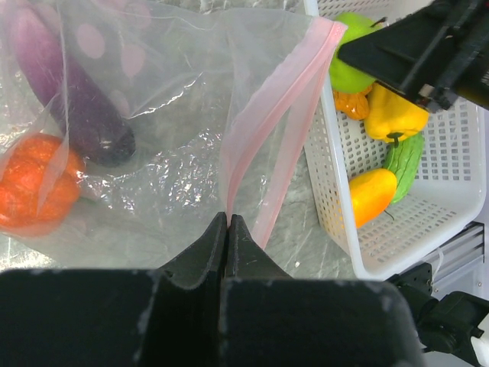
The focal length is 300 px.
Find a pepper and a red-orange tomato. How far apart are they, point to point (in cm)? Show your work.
Pepper: pixel (396, 118), depth ≈ 38.5 cm
Red-orange tomato: pixel (29, 214), depth ≈ 24.6 cm
Gap across the image ≈ 39.2 cm
Depth gap = 38.5 - 24.6 = 13.9 cm
Distance = √(gap across the image² + depth gap²) = √(39.2² + 13.9²) = 41.6 cm
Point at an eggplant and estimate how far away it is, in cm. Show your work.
Position in the image: (101, 135)
Edges: (43, 105), (85, 73)
Size in pixels = √((85 - 43)² + (105 - 73)²) = 53 px
Physical size ≈ 4.7 cm
Distance = focal length × physical size / size in pixels = 300 × 4.7 / 53 = 26.6 cm
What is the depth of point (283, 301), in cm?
3.1
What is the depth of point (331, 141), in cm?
28.9
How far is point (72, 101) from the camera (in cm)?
27.4
